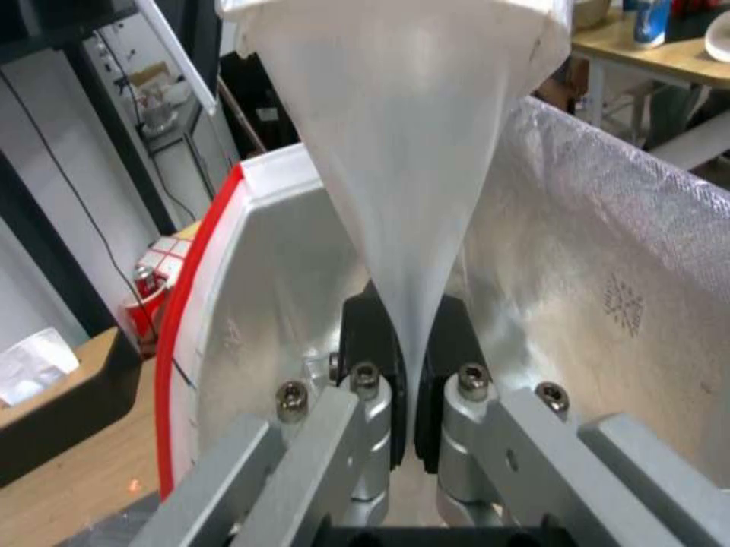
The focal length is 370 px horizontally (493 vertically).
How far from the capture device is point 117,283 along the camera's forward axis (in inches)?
37.55

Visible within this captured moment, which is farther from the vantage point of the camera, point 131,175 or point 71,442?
point 131,175

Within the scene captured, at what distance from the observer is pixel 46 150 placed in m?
0.801

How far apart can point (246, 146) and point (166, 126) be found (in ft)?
3.423

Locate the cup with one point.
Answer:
(402, 152)

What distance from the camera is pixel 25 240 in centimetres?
67.1

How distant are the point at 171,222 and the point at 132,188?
5.94 inches

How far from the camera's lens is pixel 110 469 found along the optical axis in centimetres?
54.2

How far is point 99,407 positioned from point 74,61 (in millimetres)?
788

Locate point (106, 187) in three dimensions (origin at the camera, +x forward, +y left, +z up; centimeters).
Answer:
(100.4, 71.4, 17.6)

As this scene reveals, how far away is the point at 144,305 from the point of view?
3.107 ft

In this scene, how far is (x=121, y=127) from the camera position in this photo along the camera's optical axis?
1.081 m

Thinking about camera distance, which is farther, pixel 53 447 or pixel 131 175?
pixel 131 175

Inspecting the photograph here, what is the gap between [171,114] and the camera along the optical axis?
1.533 m

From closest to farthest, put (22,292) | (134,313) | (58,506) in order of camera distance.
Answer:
1. (58,506)
2. (22,292)
3. (134,313)

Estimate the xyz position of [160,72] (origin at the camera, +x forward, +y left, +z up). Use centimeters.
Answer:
(194.7, 109.6, 80.0)

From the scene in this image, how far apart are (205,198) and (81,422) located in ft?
3.751

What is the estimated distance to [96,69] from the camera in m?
1.025
